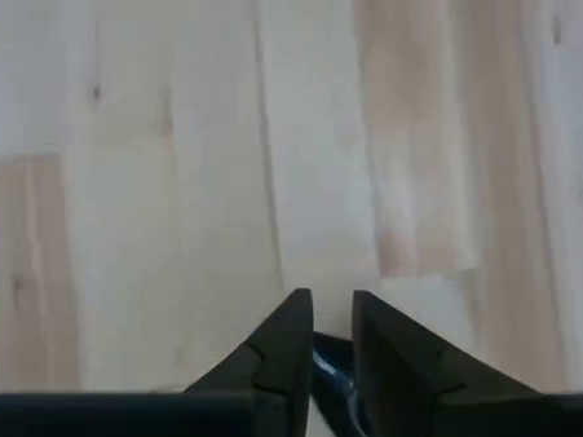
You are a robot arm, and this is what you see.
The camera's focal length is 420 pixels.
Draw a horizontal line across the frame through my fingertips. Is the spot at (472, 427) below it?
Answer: yes
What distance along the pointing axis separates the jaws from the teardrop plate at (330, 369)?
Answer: 4.7 cm
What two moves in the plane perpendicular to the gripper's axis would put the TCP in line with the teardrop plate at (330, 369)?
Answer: 0.5 cm to the right; 5.6 cm down
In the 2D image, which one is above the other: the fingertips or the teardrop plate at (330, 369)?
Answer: the fingertips
